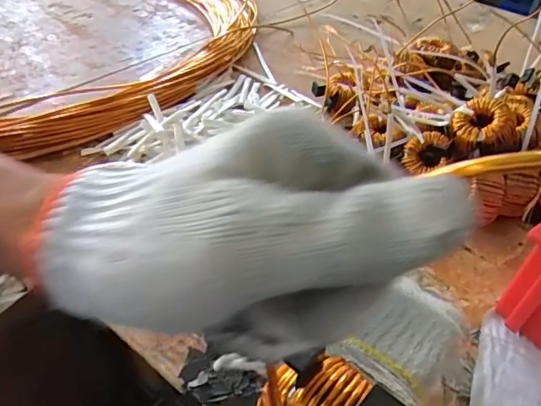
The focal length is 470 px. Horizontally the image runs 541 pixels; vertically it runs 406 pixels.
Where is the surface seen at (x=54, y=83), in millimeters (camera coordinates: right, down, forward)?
(-366, -202, 795)

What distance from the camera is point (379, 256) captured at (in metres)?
0.127

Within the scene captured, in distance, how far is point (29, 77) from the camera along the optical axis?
802 millimetres

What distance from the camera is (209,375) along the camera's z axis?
42.0 cm

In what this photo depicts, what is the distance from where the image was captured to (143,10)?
107.1cm

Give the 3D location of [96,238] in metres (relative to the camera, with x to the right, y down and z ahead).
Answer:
(-0.056, 0.011, 0.151)

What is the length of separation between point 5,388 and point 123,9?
817 millimetres

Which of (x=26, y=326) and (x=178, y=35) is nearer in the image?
(x=26, y=326)

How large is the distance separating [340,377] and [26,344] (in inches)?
29.39

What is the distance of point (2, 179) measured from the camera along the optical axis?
0.575 feet

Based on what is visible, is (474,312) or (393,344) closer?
(393,344)

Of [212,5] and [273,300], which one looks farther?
[212,5]

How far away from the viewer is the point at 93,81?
0.817m

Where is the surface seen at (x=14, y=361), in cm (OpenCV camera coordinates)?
(-43.9, 27.2, 80.3)

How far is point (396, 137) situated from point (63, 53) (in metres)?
0.645

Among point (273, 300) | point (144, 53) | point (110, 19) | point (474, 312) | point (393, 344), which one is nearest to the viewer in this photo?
point (273, 300)

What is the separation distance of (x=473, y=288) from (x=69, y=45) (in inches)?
32.67

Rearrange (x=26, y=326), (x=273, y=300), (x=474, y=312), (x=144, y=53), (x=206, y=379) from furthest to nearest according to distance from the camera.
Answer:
(x=144, y=53) > (x=26, y=326) > (x=474, y=312) > (x=206, y=379) > (x=273, y=300)

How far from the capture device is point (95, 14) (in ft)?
3.356

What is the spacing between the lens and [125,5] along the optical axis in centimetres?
108.4

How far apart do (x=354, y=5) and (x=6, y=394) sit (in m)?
1.177

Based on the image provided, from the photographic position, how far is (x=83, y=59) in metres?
0.872

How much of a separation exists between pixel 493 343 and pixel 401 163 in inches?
9.93
